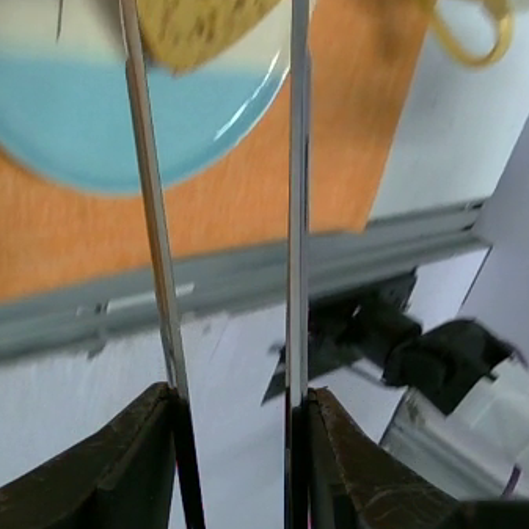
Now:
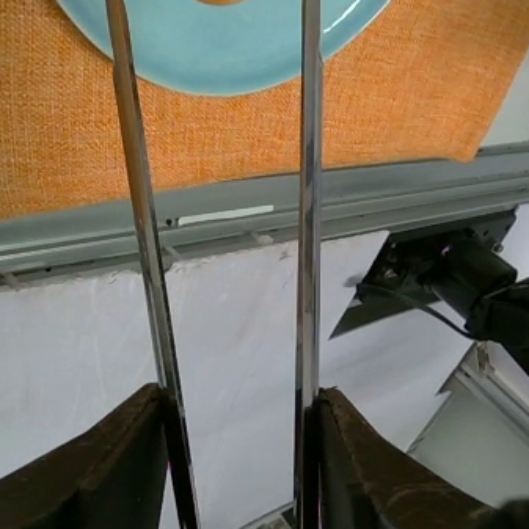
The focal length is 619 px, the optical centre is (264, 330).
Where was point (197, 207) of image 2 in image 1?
[122, 292]
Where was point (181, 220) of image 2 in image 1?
[110, 305]
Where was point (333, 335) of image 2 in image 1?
[264, 401]
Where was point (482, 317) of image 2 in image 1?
[396, 368]
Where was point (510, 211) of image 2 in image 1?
[411, 272]
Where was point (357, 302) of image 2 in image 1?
[281, 367]
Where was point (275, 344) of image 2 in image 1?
[210, 414]
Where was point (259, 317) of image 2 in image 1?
[192, 389]
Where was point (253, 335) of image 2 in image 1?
hidden
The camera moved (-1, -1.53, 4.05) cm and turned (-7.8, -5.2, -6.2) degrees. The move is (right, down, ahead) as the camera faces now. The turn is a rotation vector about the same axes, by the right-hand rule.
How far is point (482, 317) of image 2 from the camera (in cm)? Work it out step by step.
Same point in image 1: (396, 368)
Lens distortion: small
Without the rotation = (396, 368) rotated by (7.8, 5.2, 6.2) degrees = (455, 301)
Parallax in x = 455 - 482 = -27 px
Pixels from centre = 455 - 264 = 191 px
Depth = (focal length * move right - pixels from centre * move ahead) / parallax = (619 * (-1) - 191 * 4.05) / (-27) = (-619 - 773.55) / (-27) = -1392.55 / (-27) = 51.6 cm
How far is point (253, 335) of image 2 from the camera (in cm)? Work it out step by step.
Same point in image 1: hidden, so can't triangulate
Depth by eye: about 47.4 cm
